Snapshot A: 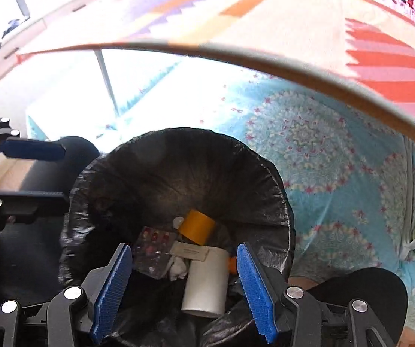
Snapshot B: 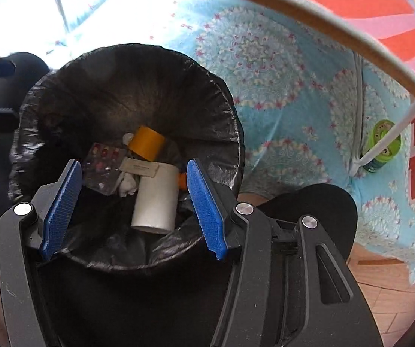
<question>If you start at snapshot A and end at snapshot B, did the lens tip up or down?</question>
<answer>down</answer>
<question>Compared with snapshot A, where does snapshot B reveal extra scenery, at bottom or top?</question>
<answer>bottom</answer>
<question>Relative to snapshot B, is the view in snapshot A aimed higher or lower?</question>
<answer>higher</answer>
